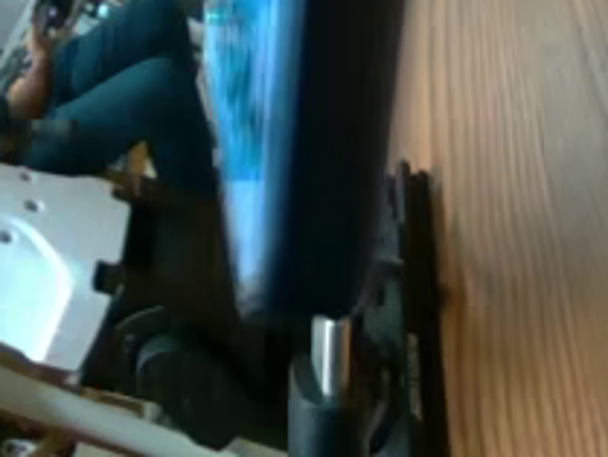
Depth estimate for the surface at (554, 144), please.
roughly 456 mm
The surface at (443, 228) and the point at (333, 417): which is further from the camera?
the surface at (443, 228)
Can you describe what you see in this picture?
A blurry, dark-edged object with a bluish face fills the top centre above some black parts and a short silvery cylinder, with a wood-grain surface on the right, a white panel with holes on the left, and a person in dark trousers in the background.
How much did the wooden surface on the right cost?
Can't tell from a photo.
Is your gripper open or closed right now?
Can't tell; no jaws are clearly visible.
